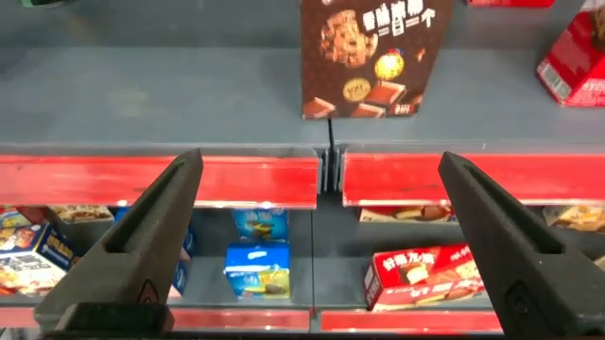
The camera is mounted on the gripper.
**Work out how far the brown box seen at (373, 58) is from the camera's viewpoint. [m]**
0.204 m

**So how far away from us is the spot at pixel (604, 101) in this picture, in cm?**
24.8 cm

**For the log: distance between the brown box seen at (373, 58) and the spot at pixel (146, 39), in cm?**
25.3 cm

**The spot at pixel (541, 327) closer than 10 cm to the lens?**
yes

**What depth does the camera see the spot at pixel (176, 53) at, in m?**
0.307 m

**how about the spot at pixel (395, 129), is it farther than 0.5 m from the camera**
no

